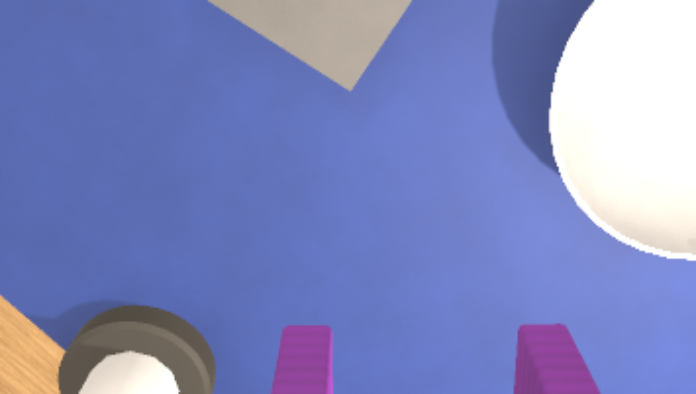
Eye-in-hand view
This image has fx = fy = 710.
Estimate depth: the spot at pixel column 69, row 232. (in centimetres) Tell me briefly.
Estimated at 41.0 centimetres.
Can you tell if the spot at pixel column 665, row 12 is closer to the camera than the spot at pixel column 549, row 267? (yes/no)
Yes
How much distance separates the camera from the spot at pixel column 265, row 138? (in centimetres) Tell me briefly.
Roughly 38.6 centimetres.
what depth is the spot at pixel column 44, row 67 at
(in centimetres) Tell me briefly.
37.2 centimetres, roughly.
What's the camera's distance to the spot at pixel column 593, row 118? (in centimetres) Tell me briefly.
It's 36.9 centimetres away.
Tell me how far into the scene the spot at pixel column 108, row 51 sits, measured from the camera. (in centimetres) Tell me briefly.
The depth is 36.8 centimetres.
